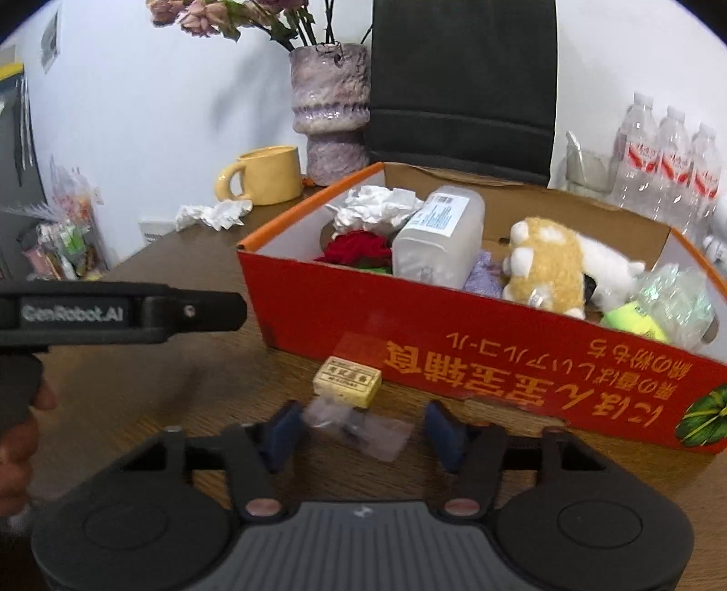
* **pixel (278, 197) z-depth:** 46 cm.
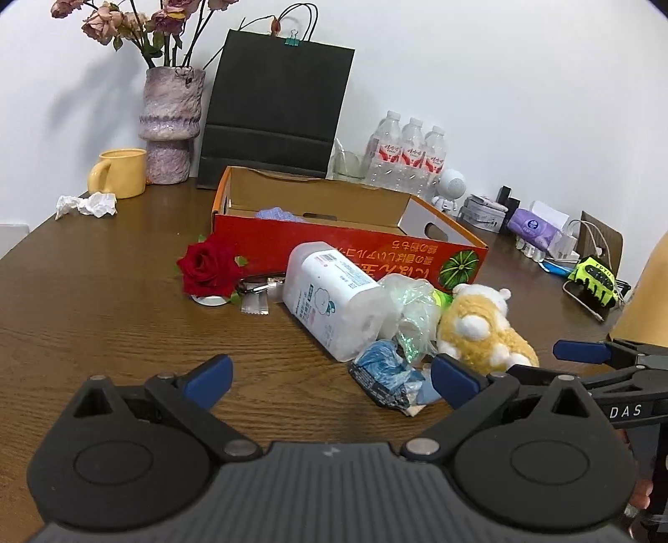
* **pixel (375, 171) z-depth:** 70 cm.
